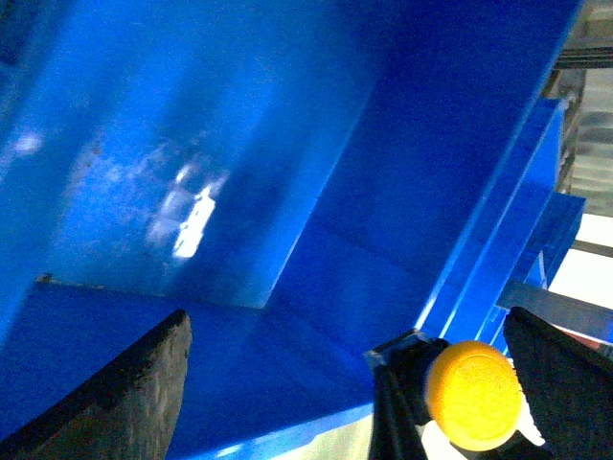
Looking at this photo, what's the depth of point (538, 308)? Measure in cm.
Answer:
80.4 cm
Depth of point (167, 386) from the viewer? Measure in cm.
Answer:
8.6 cm
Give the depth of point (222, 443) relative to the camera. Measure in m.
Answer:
0.190 m
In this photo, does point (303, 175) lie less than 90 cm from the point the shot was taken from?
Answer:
Yes
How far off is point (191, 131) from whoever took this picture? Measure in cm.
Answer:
30.5 cm
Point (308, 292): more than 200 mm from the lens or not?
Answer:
Yes
